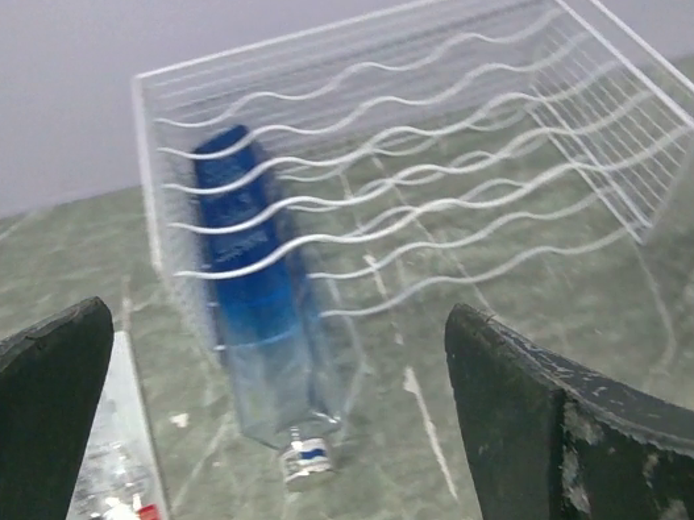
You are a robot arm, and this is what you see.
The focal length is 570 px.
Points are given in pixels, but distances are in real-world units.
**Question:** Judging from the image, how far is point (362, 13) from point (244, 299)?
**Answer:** Around 285 mm, point to point.

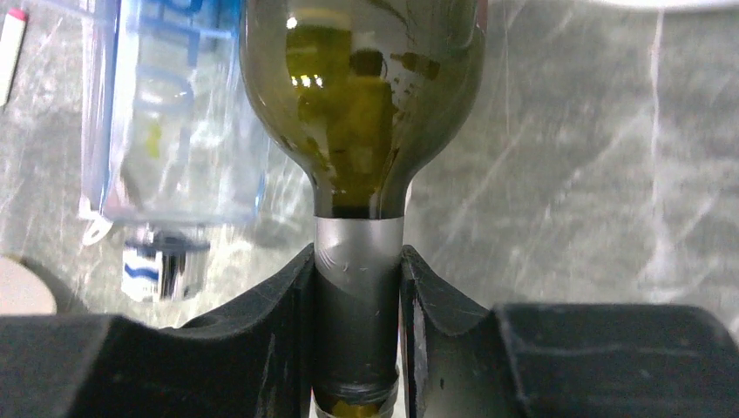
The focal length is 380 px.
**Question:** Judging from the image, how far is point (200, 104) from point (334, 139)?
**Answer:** Around 124 mm, point to point.

